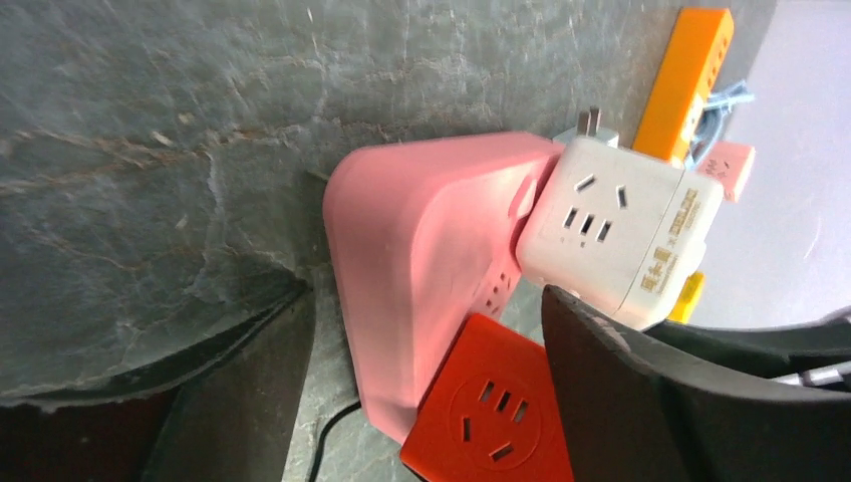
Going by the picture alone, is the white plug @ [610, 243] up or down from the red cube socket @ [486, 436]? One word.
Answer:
Up.
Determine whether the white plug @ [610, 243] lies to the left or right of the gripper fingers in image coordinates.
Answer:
Right.
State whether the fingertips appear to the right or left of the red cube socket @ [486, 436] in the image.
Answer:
Left.
